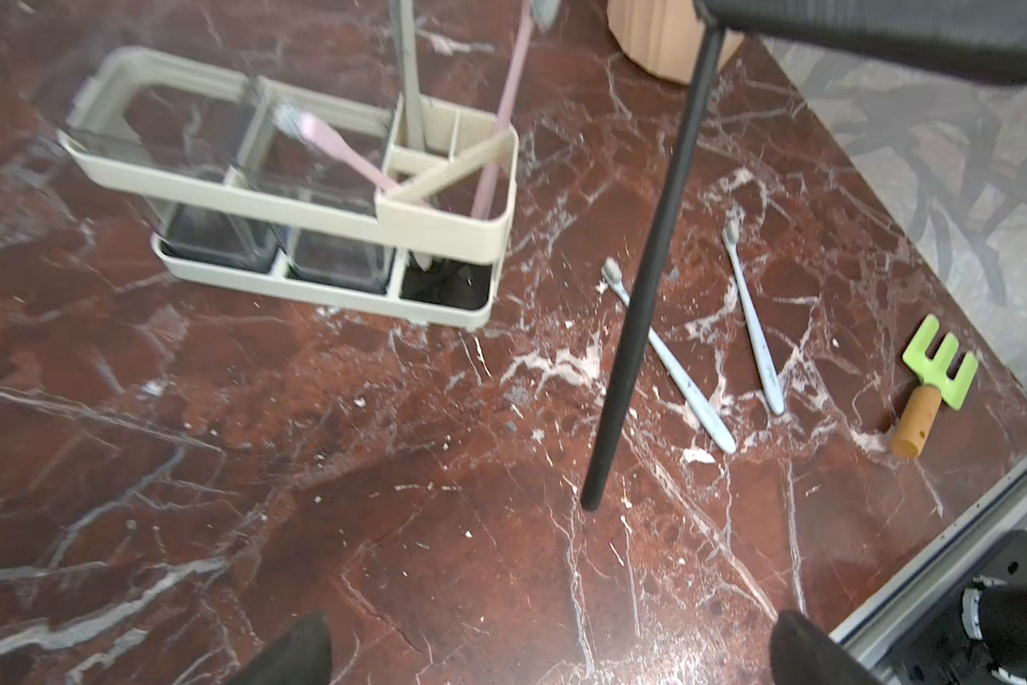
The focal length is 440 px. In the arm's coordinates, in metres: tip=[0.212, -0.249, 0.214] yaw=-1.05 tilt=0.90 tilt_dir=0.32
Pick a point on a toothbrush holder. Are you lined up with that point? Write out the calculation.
Toothbrush holder: pixel (303, 210)
Where the gripper would land if lowered vertically: (467, 605)
Gap right in the picture ≈ -0.111 m
Gap up in the picture ≈ 0.188 m
Picture right, in the arm's axes = (cos(yaw), sin(yaw)) = (cos(-1.05), sin(-1.05)) = (0.498, -0.867)
Picture up, in the arm's axes = (-sin(yaw), cos(yaw)) = (0.867, 0.498)
Move = gap right * picture right + gap up * picture up = -0.111 * (0.498, -0.867) + 0.188 * (0.867, 0.498) = (0.108, 0.190) m
New position = tip + move = (0.212, -0.249) + (0.108, 0.190) = (0.320, -0.059) m
Length of the move = sqrt(0.108^2 + 0.190^2) = 0.219 m
Lined up (within 0.02 m)? 0.219 >= 0.02, so no
